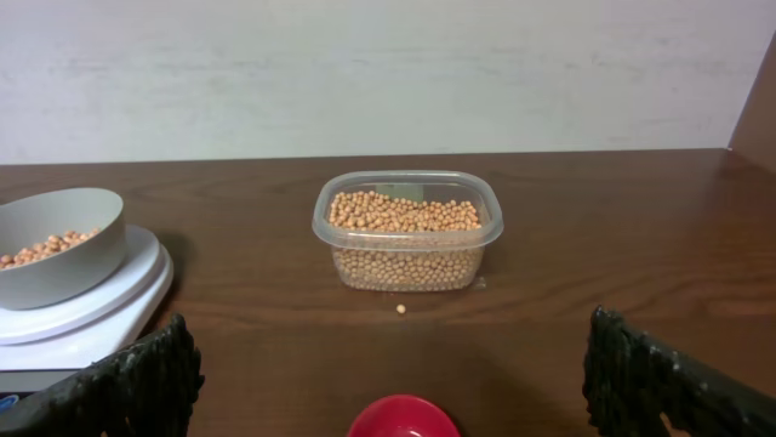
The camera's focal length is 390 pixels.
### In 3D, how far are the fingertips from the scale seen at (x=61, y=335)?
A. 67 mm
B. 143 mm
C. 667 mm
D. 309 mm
D

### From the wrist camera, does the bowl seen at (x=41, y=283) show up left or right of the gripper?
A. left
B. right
A

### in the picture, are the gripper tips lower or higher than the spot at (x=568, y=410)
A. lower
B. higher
B

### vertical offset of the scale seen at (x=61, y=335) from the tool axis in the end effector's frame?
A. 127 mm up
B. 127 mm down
B

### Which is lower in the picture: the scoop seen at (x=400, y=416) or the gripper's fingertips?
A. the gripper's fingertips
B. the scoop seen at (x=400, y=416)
B

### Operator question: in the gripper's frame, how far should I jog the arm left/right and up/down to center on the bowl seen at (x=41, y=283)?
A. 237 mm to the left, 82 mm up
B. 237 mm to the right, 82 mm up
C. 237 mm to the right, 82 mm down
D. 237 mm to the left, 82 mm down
D

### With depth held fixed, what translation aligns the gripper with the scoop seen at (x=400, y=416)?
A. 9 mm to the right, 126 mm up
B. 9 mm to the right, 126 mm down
B

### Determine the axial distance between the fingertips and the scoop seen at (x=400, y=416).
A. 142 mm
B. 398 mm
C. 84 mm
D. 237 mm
C

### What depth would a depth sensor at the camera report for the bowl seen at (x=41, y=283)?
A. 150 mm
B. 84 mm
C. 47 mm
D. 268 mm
D

